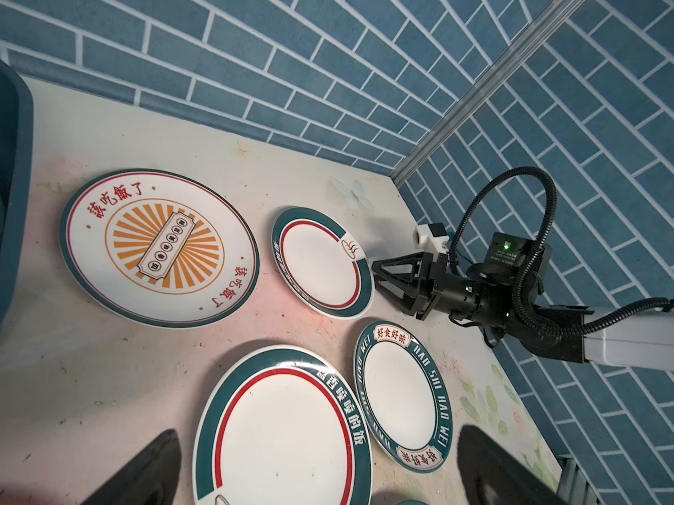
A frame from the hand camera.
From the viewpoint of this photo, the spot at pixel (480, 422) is 0.469 metres away.
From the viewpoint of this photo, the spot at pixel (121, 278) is 0.247 metres away.
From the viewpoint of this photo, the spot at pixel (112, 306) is 0.219 metres away.
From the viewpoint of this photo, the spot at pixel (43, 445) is 0.164 metres away.
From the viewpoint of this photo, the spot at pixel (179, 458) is 0.083 metres away.
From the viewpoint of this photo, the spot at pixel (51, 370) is 0.186 metres away.
